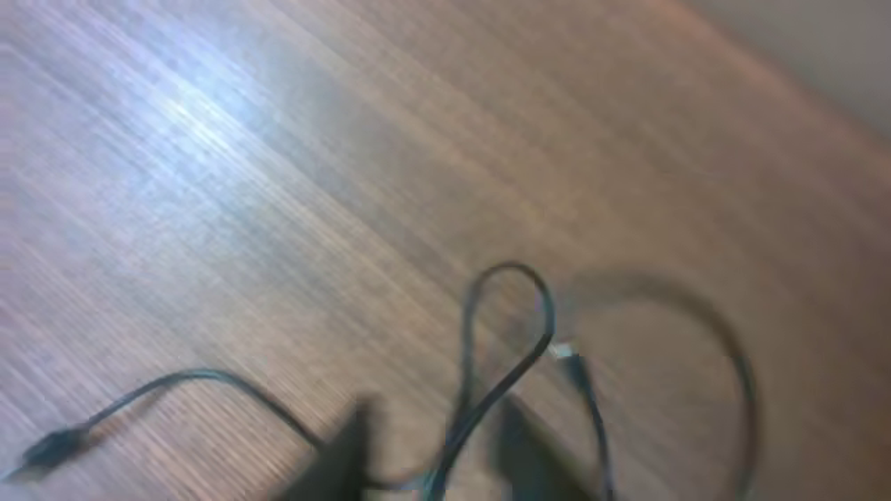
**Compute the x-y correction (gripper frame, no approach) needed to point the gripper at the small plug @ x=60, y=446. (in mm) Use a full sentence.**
The sideways and vertical offset from the gripper's axis to the small plug @ x=60, y=446 is 174 mm to the left and 95 mm down.

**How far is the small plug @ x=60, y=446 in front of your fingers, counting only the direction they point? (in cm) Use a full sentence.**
The approach depth from the fingertips to the small plug @ x=60, y=446 is about 7.5 cm.

